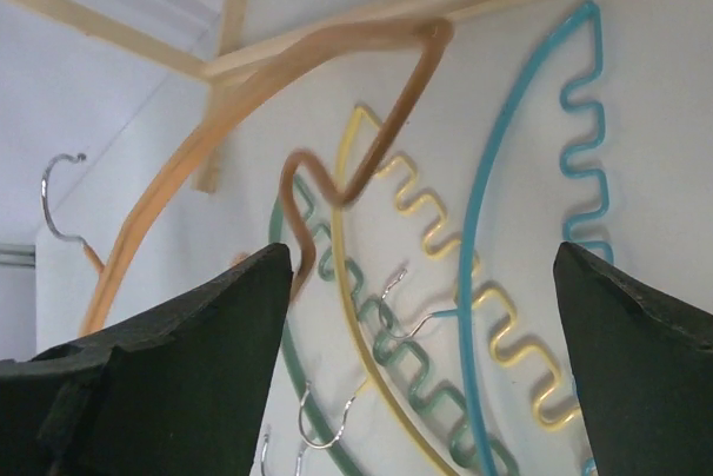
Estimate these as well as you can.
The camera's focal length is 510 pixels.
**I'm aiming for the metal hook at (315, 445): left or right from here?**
left

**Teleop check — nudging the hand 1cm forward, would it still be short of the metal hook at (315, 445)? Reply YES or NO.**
YES

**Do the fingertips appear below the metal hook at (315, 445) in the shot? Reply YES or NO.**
NO

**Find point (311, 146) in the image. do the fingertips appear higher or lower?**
lower

